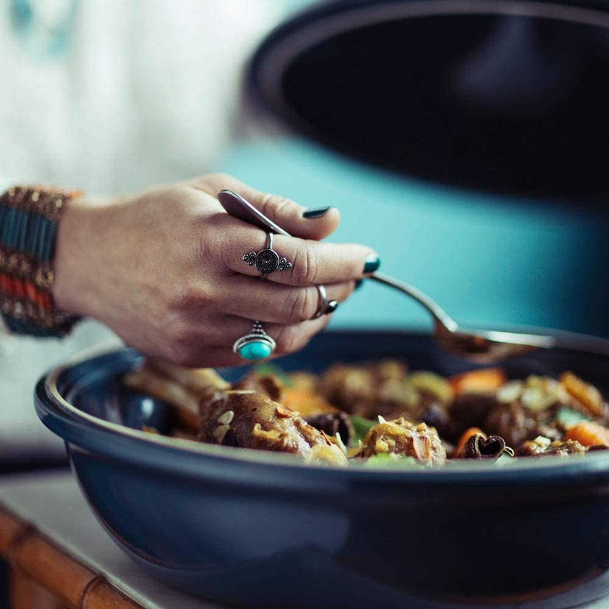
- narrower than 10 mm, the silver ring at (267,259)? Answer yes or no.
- No.
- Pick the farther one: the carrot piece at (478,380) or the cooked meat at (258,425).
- The carrot piece.
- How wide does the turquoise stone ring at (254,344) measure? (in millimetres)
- 19 mm.
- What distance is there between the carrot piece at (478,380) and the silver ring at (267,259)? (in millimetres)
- 252 mm.
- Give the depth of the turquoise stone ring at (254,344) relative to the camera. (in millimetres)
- 487 mm.
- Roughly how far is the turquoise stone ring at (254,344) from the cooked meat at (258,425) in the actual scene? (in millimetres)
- 49 mm.
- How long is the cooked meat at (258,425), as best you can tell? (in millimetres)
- 66 mm.
